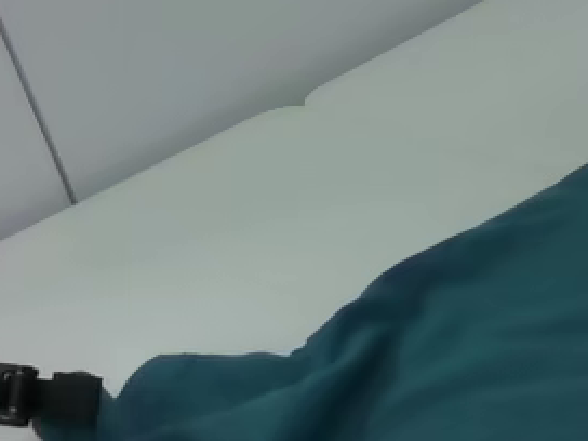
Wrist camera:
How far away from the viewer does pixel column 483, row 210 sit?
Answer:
630mm
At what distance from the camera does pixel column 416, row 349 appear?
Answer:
515mm
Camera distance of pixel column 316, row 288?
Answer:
612mm
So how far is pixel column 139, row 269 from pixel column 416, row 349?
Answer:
228mm
